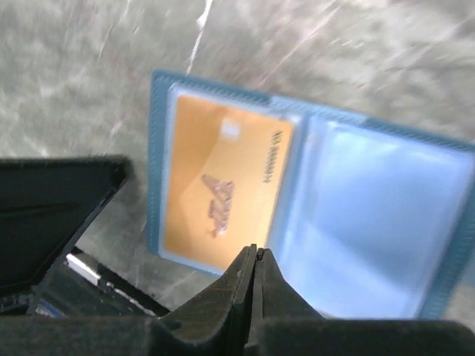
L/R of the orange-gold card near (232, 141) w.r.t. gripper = Left
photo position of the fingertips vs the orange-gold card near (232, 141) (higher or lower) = Lower
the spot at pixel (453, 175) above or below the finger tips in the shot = Above
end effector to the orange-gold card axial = 5.1 cm
